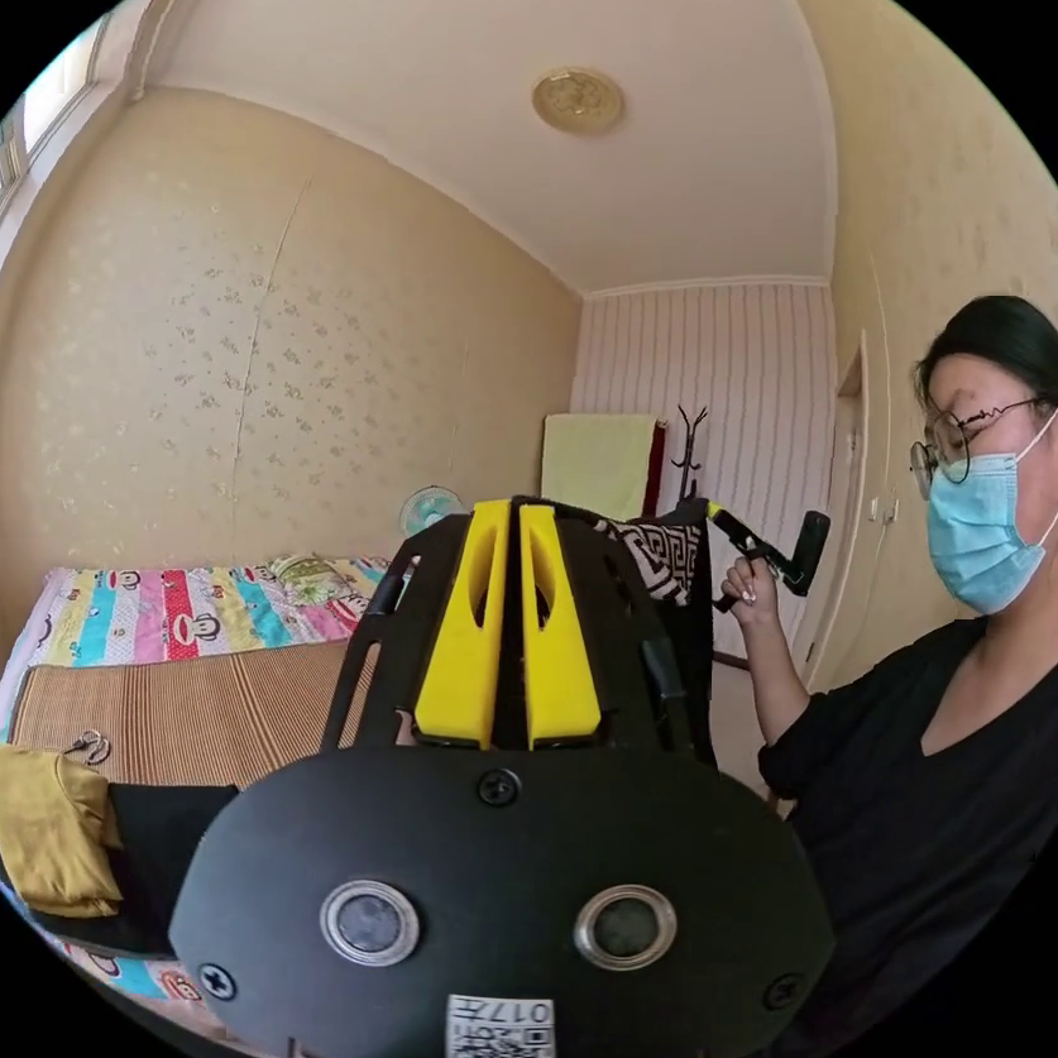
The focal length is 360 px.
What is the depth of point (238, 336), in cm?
121.3
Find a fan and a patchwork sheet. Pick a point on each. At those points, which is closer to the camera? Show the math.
Fan: pixel (431, 504), depth ≈ 188.6 cm
Patchwork sheet: pixel (211, 609), depth ≈ 99.9 cm
Comparison: 99.9 < 188.6
Closer to the camera: patchwork sheet
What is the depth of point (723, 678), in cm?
228.0
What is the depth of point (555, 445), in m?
2.892
